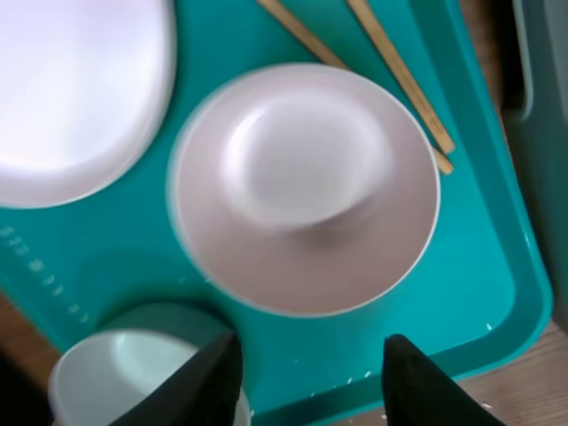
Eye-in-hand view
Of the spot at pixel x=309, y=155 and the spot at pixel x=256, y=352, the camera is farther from the spot at pixel x=256, y=352.
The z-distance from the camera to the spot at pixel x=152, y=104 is 20.3 cm.
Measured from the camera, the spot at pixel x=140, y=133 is 20.8 cm away.
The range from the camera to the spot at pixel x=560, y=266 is 19.1 cm.
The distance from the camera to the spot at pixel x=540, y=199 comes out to 18.7 cm.
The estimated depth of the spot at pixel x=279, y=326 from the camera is 26.0 cm.
